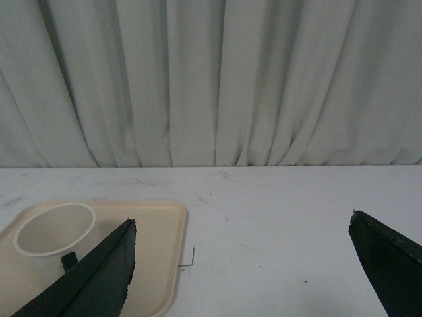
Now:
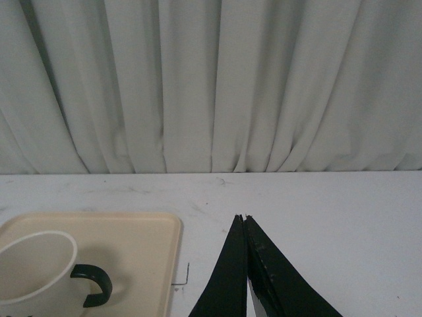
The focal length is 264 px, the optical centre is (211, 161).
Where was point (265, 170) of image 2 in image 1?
[266, 164]
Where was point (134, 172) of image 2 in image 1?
[141, 165]
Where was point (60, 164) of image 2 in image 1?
[72, 158]
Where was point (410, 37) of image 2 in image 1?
[402, 37]
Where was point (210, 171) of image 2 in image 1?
[214, 165]
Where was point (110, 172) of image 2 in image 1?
[118, 165]
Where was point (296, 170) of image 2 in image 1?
[296, 164]
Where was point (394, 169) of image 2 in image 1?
[390, 163]
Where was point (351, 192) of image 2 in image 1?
[348, 185]
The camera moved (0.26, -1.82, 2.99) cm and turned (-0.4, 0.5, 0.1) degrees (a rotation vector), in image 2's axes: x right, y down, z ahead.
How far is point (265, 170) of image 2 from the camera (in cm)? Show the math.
Same point in image 1: (266, 164)
Lens distortion: small
With the camera's turn undone = (266, 164) rotated by (0.4, -0.5, -0.1) degrees = (264, 162)
Parallax in y = 162 - 170 = -8 px, too small to triangulate
Depth ≈ 60.9 cm
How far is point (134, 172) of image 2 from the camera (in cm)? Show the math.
Same point in image 1: (141, 165)
Lens distortion: small
With the camera's turn undone = (141, 165) rotated by (0.4, -0.5, -0.1) degrees = (139, 163)
Parallax in y = 163 - 172 = -9 px, too small to triangulate
Depth ≈ 60.7 cm
